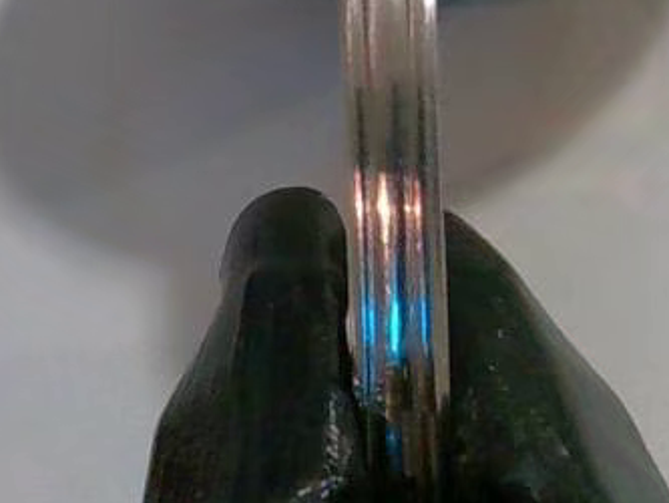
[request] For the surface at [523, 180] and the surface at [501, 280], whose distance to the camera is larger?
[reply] the surface at [523, 180]
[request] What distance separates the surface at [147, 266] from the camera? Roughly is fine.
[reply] about 5 in
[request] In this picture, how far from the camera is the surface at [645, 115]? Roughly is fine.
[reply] about 5 in
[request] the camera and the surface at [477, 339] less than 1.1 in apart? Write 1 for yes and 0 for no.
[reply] 0
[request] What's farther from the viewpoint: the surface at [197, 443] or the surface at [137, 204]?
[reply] the surface at [137, 204]
